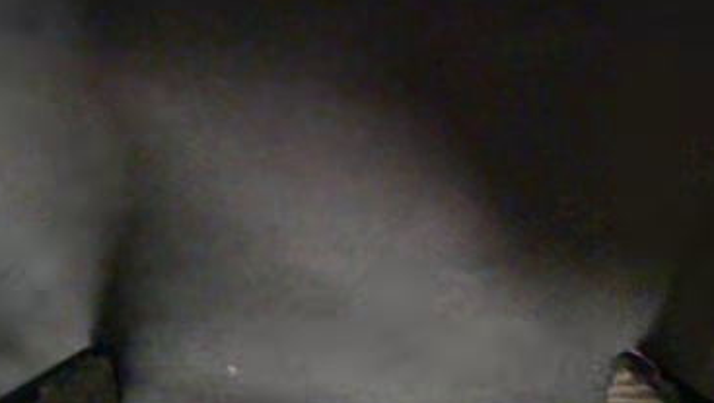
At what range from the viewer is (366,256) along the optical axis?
86 mm

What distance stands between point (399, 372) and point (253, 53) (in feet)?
0.172

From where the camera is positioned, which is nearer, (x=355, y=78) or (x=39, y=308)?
(x=355, y=78)

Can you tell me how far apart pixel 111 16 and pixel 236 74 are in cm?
1.6

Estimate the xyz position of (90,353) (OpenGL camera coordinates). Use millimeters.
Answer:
(-38, -21, -91)

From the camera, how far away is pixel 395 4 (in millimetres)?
68

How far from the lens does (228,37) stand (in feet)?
0.236

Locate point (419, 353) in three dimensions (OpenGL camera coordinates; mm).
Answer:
(9, -22, -94)

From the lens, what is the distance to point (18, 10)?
73 mm

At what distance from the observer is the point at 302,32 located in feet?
0.232

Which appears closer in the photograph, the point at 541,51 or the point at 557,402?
the point at 541,51

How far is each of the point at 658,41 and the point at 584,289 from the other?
0.034 meters

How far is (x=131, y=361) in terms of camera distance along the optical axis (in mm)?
100

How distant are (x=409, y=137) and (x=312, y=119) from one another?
12mm

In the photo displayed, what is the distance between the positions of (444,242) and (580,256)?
0.059ft

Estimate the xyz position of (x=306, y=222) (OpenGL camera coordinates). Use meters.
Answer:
(-0.007, -0.003, -0.084)

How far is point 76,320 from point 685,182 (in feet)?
0.288

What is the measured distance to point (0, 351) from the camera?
0.102m

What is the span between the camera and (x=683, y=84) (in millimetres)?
70

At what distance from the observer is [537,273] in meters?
0.085

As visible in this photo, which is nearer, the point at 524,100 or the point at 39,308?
the point at 524,100
